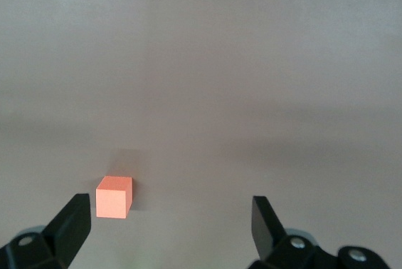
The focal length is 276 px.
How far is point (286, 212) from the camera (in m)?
0.626
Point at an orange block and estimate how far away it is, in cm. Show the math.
Pixel: (113, 196)
Edge pixels: (114, 176), (114, 218)
Apparent size = 218 - 176 = 42 px
True size ≈ 8.4 cm
Distance = focal length × true size / apparent size = 276 × 8.4 / 42 = 55.2 cm
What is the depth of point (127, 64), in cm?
55.3
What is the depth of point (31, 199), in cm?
61.9
